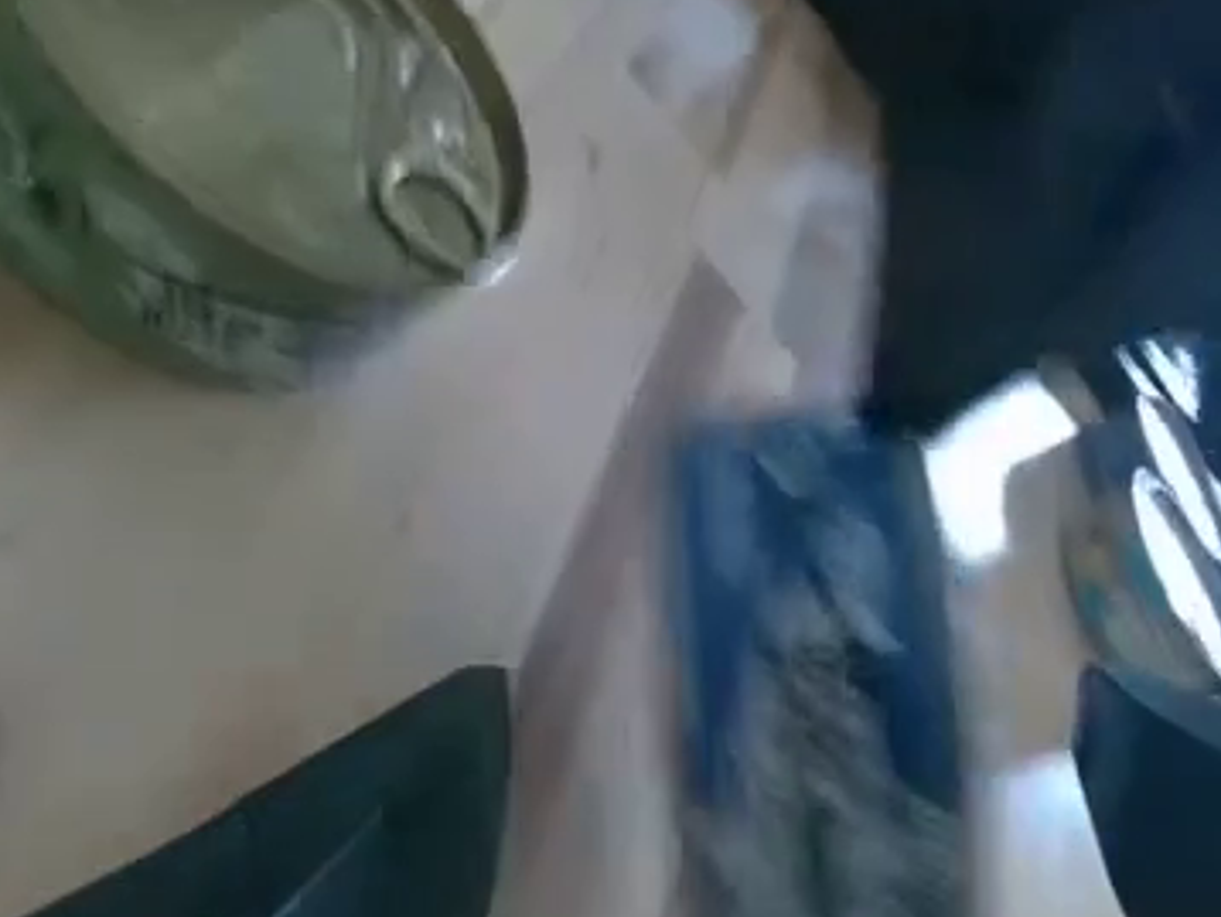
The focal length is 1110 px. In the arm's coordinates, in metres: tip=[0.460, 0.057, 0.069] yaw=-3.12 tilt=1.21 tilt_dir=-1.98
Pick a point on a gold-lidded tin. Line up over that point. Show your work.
Gold-lidded tin: at (216, 124)
Where the gripper would land: (355, 884)
Offset right in the picture ~ -0.061 m
Offset up in the picture ~ 0.077 m
Picture right, in the arm's axes = (cos(yaw), sin(yaw)) = (cos(-3.12), sin(-3.12)) = (-1.000, -0.022)
Picture up, in the arm's axes = (-sin(yaw), cos(yaw)) = (0.022, -1.000)
Move = offset right * picture right + offset up * picture up = -0.061 * (-1.000, -0.022) + 0.077 * (0.022, -1.000) = (0.063, -0.076) m
Target = tip + move = (0.460, 0.057) + (0.063, -0.076) = (0.523, -0.019) m
Length of the move = sqrt(0.063**2 + (-0.076)**2) = 0.099 m
Lined up already (within 0.02 m)? 0.099 >= 0.02, so no
